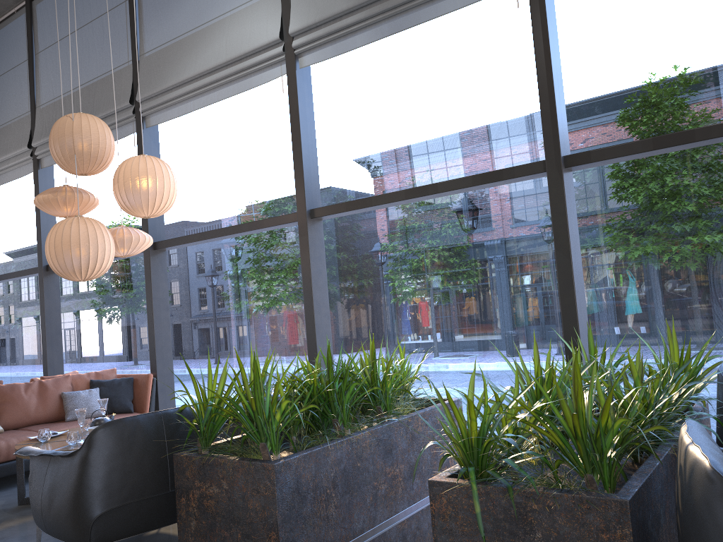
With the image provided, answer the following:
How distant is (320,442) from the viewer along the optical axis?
10.6 feet

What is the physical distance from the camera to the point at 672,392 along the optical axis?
2.47m

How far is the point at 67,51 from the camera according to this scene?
7184mm

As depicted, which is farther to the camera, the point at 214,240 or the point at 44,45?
the point at 44,45

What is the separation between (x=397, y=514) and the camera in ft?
11.4

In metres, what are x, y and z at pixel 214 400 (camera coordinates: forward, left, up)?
(3.23, 0.76, -0.67)

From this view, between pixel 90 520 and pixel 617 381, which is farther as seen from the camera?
pixel 90 520

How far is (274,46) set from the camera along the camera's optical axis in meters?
5.26

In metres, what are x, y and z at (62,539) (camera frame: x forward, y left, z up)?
(3.10, 1.48, -1.33)

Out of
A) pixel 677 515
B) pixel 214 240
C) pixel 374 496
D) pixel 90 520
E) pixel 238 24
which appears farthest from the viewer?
pixel 214 240

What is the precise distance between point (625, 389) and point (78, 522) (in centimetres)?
263

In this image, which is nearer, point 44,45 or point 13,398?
point 13,398

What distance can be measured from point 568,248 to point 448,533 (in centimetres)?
213

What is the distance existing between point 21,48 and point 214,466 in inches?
277

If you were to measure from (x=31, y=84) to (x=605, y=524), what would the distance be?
26.3ft

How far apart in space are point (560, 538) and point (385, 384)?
176 cm

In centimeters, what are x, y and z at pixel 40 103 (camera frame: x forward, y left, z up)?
(750, 384, 201)

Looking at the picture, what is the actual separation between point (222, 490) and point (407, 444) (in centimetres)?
115

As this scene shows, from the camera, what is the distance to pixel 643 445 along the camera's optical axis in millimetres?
2221

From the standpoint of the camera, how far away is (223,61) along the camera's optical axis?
5.54 metres

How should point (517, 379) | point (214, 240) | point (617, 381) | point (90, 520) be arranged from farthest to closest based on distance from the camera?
point (214, 240), point (90, 520), point (517, 379), point (617, 381)

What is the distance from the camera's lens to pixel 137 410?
19.8ft

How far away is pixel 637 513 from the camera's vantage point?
6.45 ft
